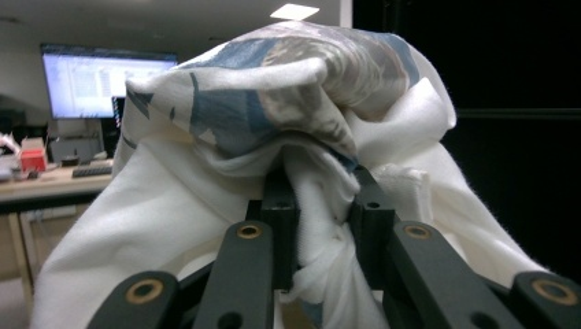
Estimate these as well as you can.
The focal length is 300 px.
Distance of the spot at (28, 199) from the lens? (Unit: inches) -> around 34.3 inches
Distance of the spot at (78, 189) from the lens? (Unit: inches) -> around 36.6 inches
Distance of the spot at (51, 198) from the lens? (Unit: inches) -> around 35.3 inches
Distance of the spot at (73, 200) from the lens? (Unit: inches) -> around 36.5 inches
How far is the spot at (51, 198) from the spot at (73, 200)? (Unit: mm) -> around 56 millimeters
